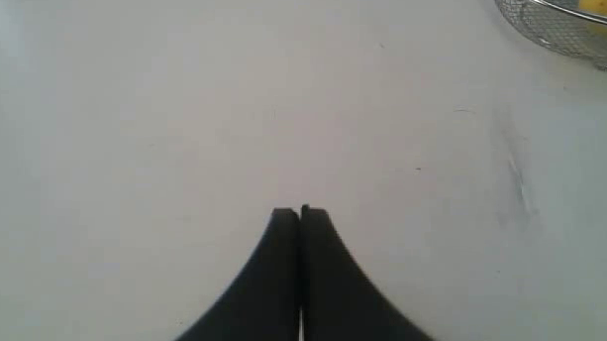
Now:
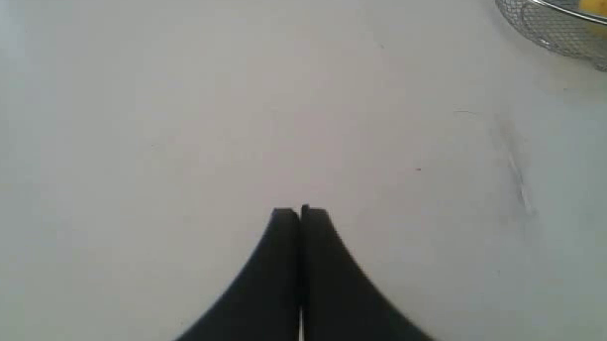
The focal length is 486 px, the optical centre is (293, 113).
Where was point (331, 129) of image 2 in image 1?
[330, 128]
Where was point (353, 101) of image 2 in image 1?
[352, 101]
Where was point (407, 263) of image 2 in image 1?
[406, 262]
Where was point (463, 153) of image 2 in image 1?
[463, 152]
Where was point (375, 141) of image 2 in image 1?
[375, 140]
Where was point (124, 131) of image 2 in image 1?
[122, 130]
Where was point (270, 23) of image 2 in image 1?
[270, 22]
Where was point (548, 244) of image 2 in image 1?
[547, 243]
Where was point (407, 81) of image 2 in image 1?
[406, 81]
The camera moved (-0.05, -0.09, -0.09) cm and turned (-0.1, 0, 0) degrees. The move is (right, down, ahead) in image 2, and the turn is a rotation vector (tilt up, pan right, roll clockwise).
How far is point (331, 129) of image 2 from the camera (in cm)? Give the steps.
Match in image 1: (330, 128)
Lens distortion: small
With the camera's turn undone = (330, 128) rotated by (0.1, 0, 0) degrees = (330, 127)
Disparity in y = 127 - 129 = -2 px, too small to triangulate
Estimated depth ≈ 33.3 cm
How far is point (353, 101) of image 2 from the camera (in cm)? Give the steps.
Match in image 1: (352, 101)
Lens distortion: small
With the camera's turn undone = (352, 101) rotated by (0.1, 0, 0) degrees = (352, 100)
Disparity in x = 352 - 353 = -1 px, too small to triangulate
Estimated depth ≈ 35.6 cm
